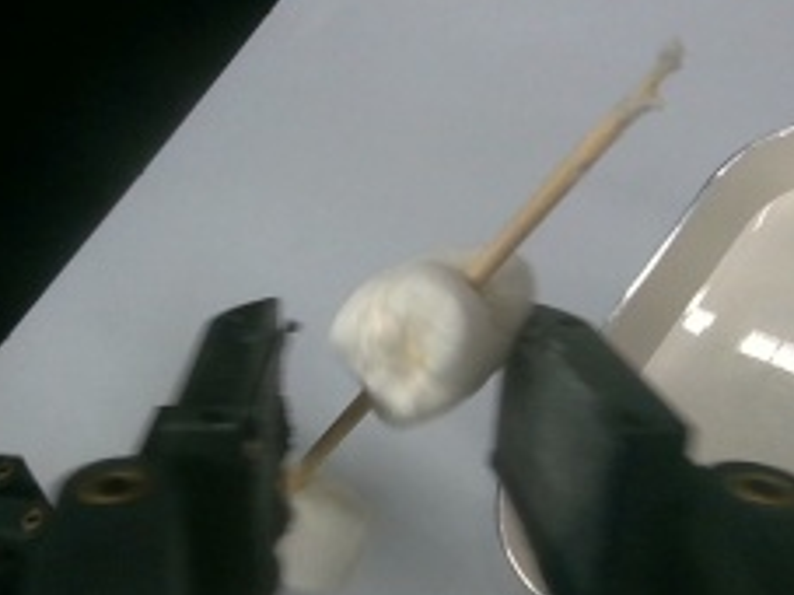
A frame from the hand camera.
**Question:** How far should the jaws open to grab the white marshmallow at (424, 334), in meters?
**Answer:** 0.018

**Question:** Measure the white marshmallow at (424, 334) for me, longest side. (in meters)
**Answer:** 0.029

